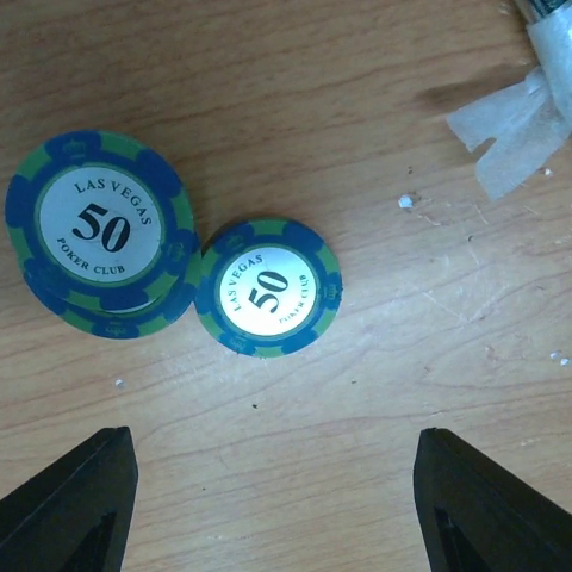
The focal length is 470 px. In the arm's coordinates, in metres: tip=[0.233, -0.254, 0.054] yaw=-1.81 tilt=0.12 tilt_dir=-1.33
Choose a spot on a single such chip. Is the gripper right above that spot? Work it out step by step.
Single such chip: at (268, 286)
Going straight down, the gripper lands at: (262, 358)
Offset right in the image ≈ 0.002 m
Offset up in the image ≈ 0.022 m
Image right, in the arm's axes = (cos(yaw), sin(yaw)) = (cos(-1.81), sin(-1.81)) = (-0.237, -0.972)
Image up, in the arm's axes = (-sin(yaw), cos(yaw)) = (0.972, -0.237)
Move = offset right * image right + offset up * image up = 0.002 * (-0.237, -0.972) + 0.022 * (0.972, -0.237) = (0.021, -0.007) m
Goal = tip + move = (0.233, -0.254) + (0.021, -0.007) = (0.254, -0.261) m
Length of the move = sqrt(0.021^2 + (-0.007)^2) = 0.022 m
Lined up (within 0.02 m)? 0.022 >= 0.02, so no
